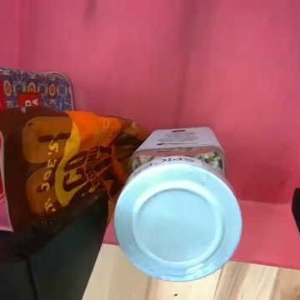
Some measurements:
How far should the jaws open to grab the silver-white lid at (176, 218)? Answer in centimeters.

About 4.2 cm, judging by the image.

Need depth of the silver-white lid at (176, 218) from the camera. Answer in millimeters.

Estimated at 89 mm.

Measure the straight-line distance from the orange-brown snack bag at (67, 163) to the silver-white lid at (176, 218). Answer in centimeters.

Somewhere around 5.2 cm.

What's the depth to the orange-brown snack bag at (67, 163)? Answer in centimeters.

Its depth is about 10.9 cm.

